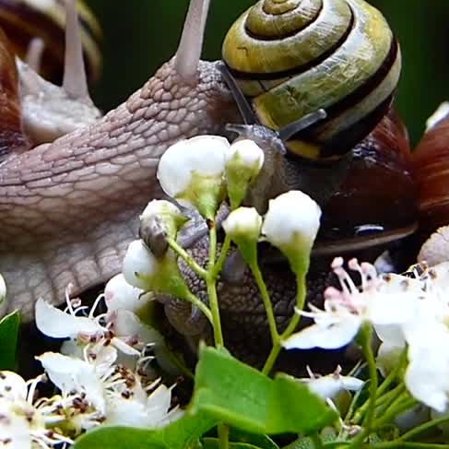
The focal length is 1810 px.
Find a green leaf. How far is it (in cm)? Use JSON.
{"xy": [256, 397], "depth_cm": 19.6}
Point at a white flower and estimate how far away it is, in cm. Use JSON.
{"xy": [104, 390], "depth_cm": 21.8}
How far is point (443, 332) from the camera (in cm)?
20.1
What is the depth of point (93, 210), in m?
0.260
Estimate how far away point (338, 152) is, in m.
0.250
